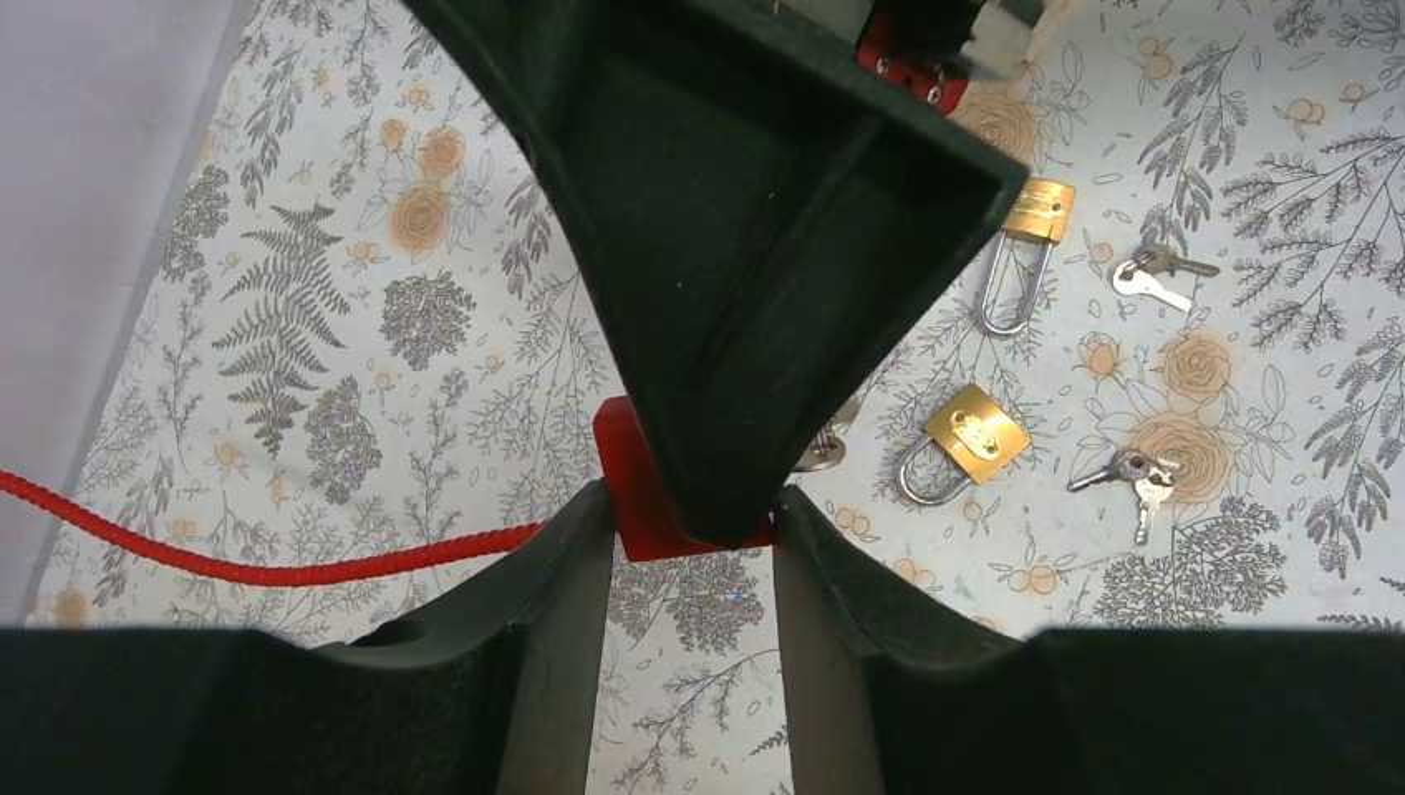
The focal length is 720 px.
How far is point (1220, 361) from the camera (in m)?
0.31
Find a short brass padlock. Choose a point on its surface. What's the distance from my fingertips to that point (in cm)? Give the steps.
Where the fingertips would meet: at (695, 495), depth ≈ 14.9 cm
Short brass padlock: at (973, 429), depth ≈ 32.2 cm
Ahead = object depth − fingertip depth = 32.2 − 14.9 = 17.3 cm
Right of the fingertips ≈ 12.3 cm
Down from the fingertips ≈ -0.8 cm
Total distance = √(ahead² + right² + down²) = √(17.3² + 12.3² + (-0.8)²) = 21.2 cm
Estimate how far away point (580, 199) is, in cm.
9.3
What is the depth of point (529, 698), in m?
0.07
